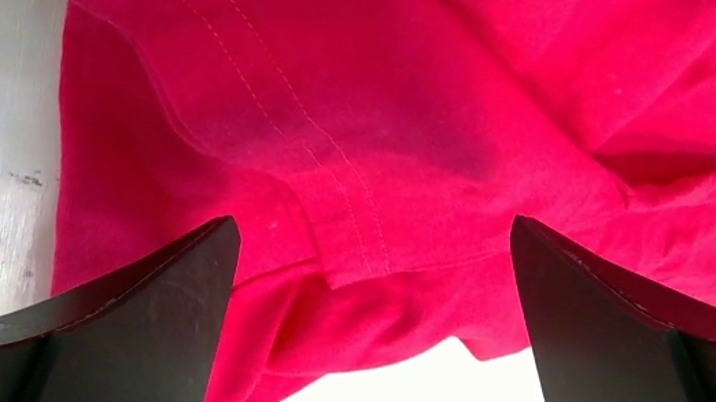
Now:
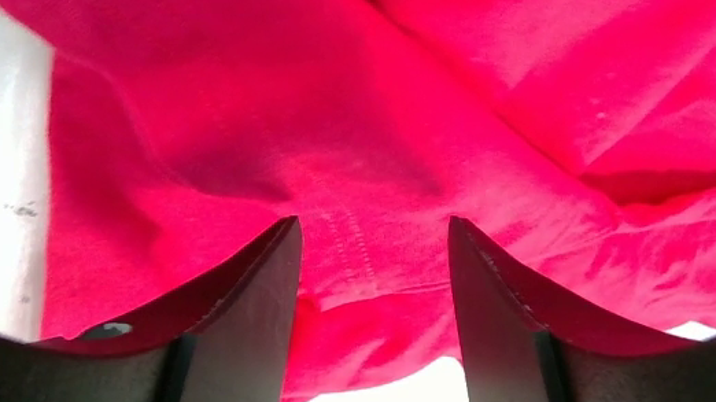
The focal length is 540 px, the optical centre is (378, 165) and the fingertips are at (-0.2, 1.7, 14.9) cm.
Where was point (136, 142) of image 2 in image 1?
[156, 103]
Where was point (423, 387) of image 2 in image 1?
[432, 368]
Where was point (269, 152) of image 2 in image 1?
[291, 118]
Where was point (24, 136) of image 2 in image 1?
[33, 99]
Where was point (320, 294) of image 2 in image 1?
[331, 271]
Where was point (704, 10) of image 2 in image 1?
out of view
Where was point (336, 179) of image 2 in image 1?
[358, 149]
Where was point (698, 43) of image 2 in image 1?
out of view
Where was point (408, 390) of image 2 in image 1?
[418, 370]
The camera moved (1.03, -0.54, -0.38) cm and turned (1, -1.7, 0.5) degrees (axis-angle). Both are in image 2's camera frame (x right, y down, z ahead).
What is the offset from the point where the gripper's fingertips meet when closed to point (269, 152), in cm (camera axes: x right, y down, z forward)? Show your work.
Same point in image 1: (291, 118)
Lens distortion: small
With the camera's turn undone = (291, 118) rotated by (-1, 1.7, -0.5) degrees = (307, 128)
Disparity in x = 307 - 269 = 38 px
Pixels from centre = 307 - 378 = -71 px
Depth = (focal length · move right - pixels from centre · move ahead) / disparity = (540 · 1.03 - (-71) · (-0.38)) / 38 = (556.2 - 26.98) / 38 = 529.22 / 38 = 13.9 cm
Right of the camera = (x - centre x) · depth / focal length = (269 - 378) · 13.9 / 540 = -2.8 cm
Down from the camera = (y - centre y) · depth / focal length = (152 - 165) · 13.9 / 540 = -0.3 cm
From the fingertips = (right, down, depth) - fingertips = (-2.8, -0.3, 13.9) - (-0.2, 1.7, 14.9) = (-2.6, -2.0, -1.0) cm
Between the fingers? no
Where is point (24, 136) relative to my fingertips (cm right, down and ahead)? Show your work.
Same point in image 1: (33, 99)
Lens distortion: small
With the camera's turn undone = (33, 99) rotated by (-1, 1.7, -0.5) degrees = (55, 113)
Disparity in x = 55 - 24 = 31 px
Pixels from centre = 55 - 378 = -323 px
Depth = (focal length · move right - pixels from centre · move ahead) / disparity = (540 · 1.03 - (-323) · (-0.38)) / 31 = (556.2 - 122.74) / 31 = 433.46 / 31 = 14.0 cm
Right of the camera = (x - centre x) · depth / focal length = (24 - 378) · 14.0 / 540 = -9.2 cm
Down from the camera = (y - centre y) · depth / focal length = (136 - 165) · 14.0 / 540 = -0.8 cm
From the fingertips = (right, down, depth) - fingertips = (-9.2, -0.8, 14.0) - (-0.2, 1.7, 14.9) = (-9.0, -2.5, -0.9) cm
Between the fingers? no
